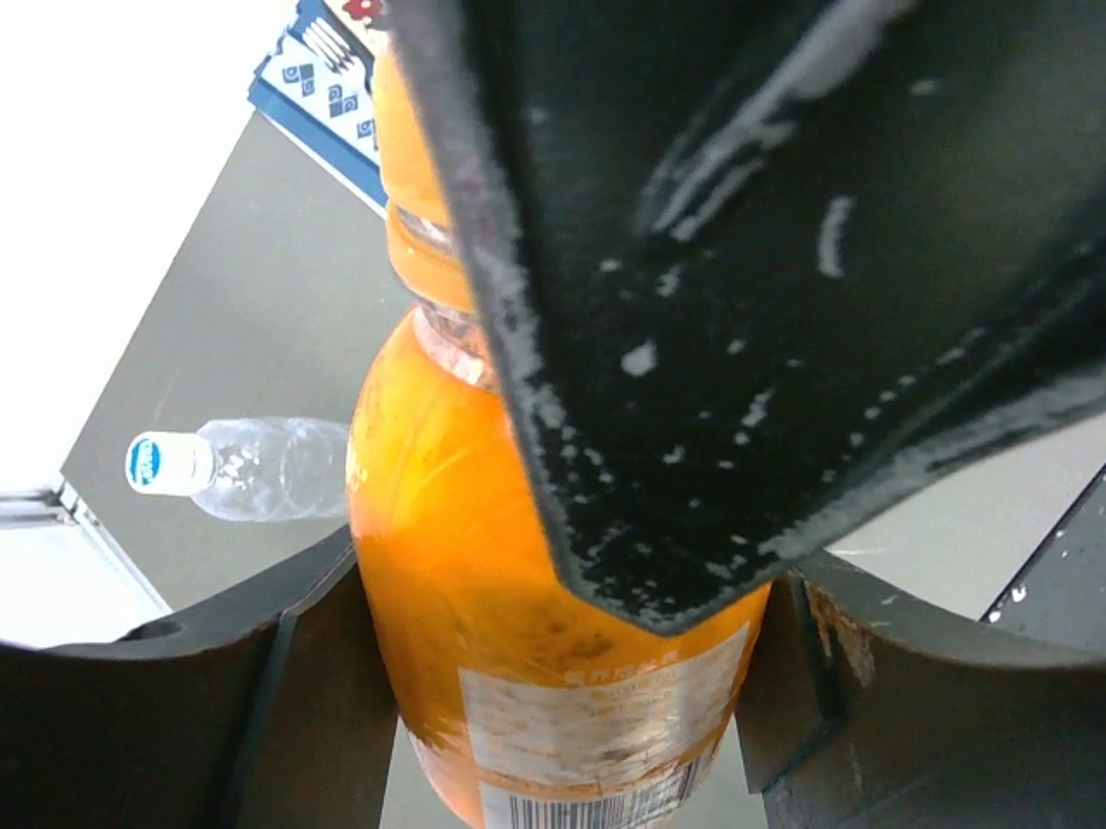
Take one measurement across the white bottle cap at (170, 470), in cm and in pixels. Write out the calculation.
Actual size ≈ 3.1 cm
Edge pixels: (170, 432), (170, 494)
Apparent size = 494 − 432 = 62 px
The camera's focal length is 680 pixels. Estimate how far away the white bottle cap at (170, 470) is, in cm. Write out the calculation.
Distance = focal length × actual size / apparent size = 680 × 3.1 / 62 = 34.0 cm
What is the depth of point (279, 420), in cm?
40.6
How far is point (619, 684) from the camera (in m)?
0.083
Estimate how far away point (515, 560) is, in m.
0.075
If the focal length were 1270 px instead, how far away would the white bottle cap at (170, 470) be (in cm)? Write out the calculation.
Distance = focal length × actual size / apparent size = 1270 × 3.1 / 62 = 63.5 cm
